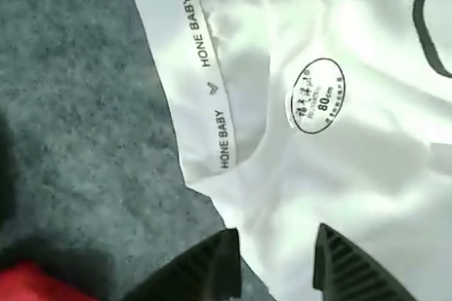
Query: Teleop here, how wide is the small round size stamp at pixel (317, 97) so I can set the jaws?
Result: 2.3 cm
